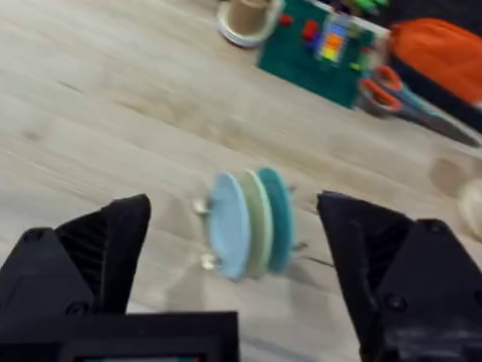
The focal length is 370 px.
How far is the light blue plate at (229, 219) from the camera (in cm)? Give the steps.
True span ≈ 11.3 cm
Edges: (221, 174), (237, 279)
Span in pixels = √((237 - 221)² + (279 - 174)²) = 106 px
Distance from the camera = focal length × true span / span in pixels = 370 × 11.3 / 106 = 39.4 cm
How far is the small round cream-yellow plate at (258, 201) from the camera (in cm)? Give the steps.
True span ≈ 10.6 cm
Edges: (252, 171), (262, 275)
Span in pixels = √((262 - 252)² + (275 - 171)²) = 104 px
Distance from the camera = focal length × true span / span in pixels = 370 × 10.6 / 104 = 37.7 cm
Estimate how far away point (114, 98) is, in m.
0.503
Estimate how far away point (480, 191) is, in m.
0.539
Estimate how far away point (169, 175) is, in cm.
48.1
